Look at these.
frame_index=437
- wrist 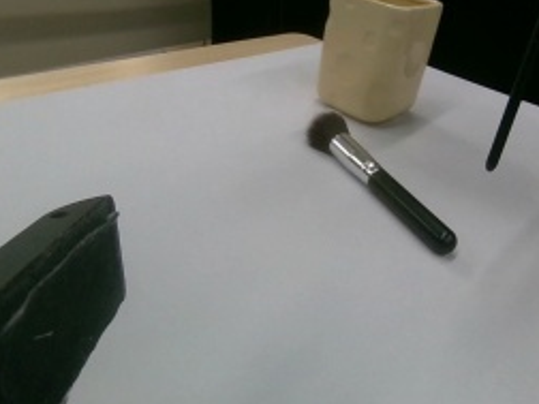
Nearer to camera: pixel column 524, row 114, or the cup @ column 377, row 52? The cup @ column 377, row 52 is nearer the lens.
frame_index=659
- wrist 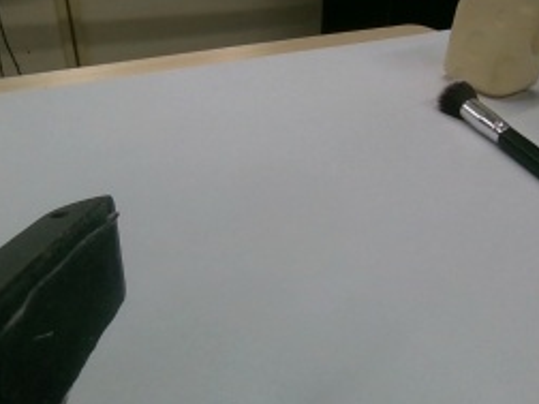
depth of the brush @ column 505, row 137 That's 14.0 inches.
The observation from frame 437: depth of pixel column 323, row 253 Close to 10.9 inches.
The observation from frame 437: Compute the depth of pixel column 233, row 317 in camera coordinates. Around 9.1 inches.
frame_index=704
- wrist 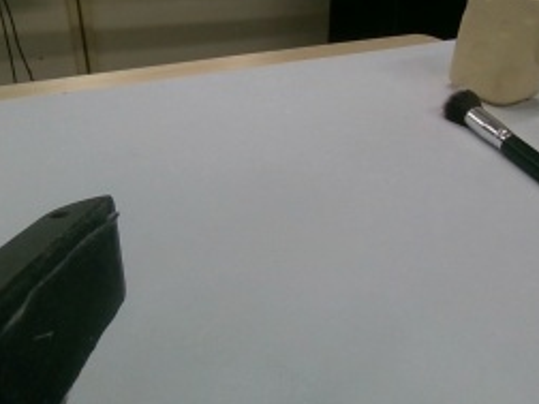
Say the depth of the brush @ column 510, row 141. It's 14.4 inches away.
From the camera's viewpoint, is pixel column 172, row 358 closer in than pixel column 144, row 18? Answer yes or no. yes
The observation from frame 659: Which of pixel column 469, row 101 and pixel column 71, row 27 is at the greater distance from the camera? pixel column 71, row 27
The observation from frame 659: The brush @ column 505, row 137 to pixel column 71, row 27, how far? About 55.3 inches apart.
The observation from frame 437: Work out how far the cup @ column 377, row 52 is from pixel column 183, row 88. Approximately 7.4 inches.
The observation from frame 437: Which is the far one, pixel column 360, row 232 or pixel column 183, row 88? Pixel column 183, row 88 is deeper.
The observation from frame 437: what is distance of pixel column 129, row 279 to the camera It's about 9.7 inches away.
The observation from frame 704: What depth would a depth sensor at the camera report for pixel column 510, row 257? 10.6 inches, roughly.
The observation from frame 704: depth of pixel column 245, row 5 Maybe 67.2 inches.
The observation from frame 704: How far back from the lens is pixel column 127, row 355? About 8.0 inches from the camera.
